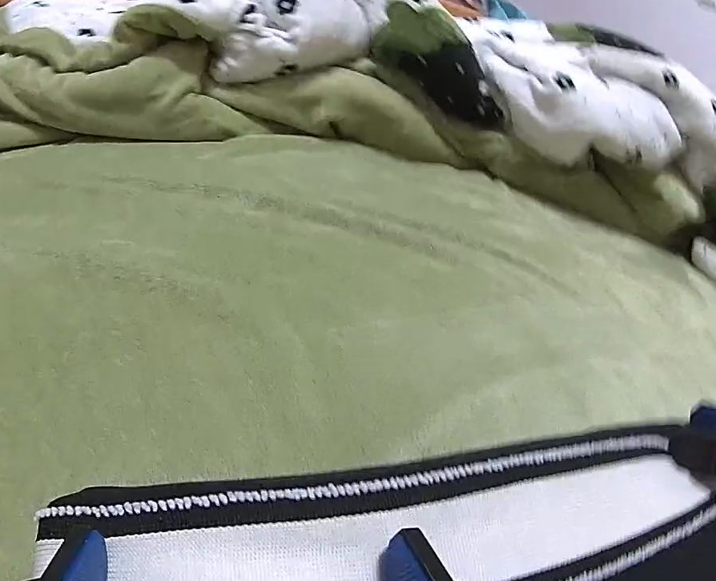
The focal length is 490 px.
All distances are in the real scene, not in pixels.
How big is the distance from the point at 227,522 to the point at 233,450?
0.058 meters

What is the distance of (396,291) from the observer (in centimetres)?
31.2

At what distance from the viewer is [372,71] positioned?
0.593m

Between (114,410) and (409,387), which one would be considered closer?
(114,410)

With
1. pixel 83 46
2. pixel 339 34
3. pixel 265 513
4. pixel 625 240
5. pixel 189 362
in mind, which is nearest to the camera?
pixel 265 513

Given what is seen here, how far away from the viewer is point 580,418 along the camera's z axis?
0.823 feet

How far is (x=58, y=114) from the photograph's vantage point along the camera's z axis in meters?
0.452

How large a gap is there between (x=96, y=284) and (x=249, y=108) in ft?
1.195

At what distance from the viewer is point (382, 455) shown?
194mm

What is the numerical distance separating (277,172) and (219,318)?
0.809ft

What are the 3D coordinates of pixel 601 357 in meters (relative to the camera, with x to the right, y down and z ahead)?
(0.173, 0.036, 0.317)

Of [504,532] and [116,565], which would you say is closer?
[116,565]

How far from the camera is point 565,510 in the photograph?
0.154 m

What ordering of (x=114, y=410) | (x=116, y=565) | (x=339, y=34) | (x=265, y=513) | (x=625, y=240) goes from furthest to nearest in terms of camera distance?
(x=625, y=240), (x=339, y=34), (x=114, y=410), (x=265, y=513), (x=116, y=565)

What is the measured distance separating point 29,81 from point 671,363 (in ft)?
2.233

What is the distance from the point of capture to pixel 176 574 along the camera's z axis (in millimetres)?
102

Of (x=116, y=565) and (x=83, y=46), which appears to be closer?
(x=116, y=565)

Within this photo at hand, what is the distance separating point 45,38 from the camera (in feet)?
1.450

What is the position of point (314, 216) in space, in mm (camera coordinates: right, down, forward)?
(-32, -59, 386)

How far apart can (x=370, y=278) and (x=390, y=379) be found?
9.5 centimetres

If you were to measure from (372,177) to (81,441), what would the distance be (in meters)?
0.404

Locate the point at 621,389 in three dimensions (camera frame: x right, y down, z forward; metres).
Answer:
(0.178, 0.053, 0.290)

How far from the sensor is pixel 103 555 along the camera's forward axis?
9.5 cm
